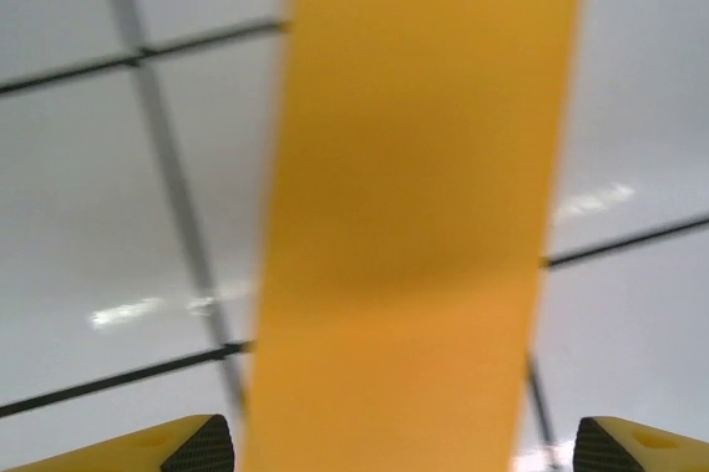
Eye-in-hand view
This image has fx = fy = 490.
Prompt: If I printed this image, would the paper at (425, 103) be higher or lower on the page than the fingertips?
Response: higher

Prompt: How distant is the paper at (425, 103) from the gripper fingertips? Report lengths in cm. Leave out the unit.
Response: 11.2

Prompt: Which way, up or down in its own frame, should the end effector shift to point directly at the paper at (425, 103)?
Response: up

